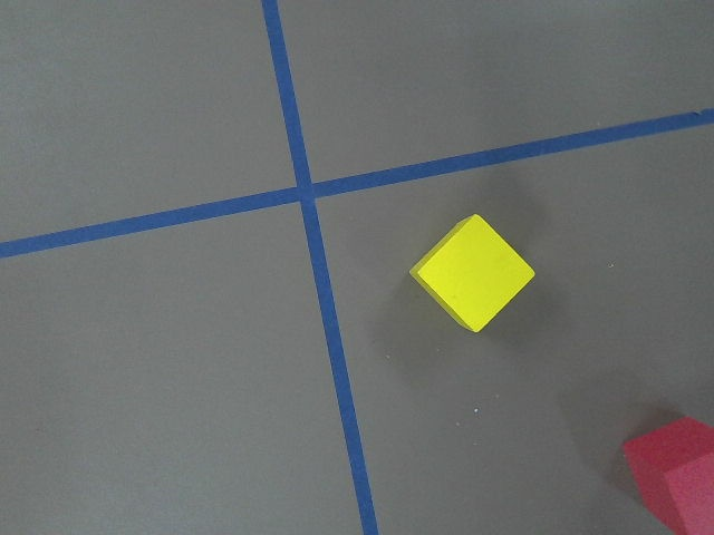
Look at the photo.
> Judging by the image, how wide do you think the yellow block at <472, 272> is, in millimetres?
About 51 mm across.
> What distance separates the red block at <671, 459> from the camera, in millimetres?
Roughly 309 mm.
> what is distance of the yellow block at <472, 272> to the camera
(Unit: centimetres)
Approximately 30 cm.
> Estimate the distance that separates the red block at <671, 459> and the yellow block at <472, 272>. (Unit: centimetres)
They're about 17 cm apart.
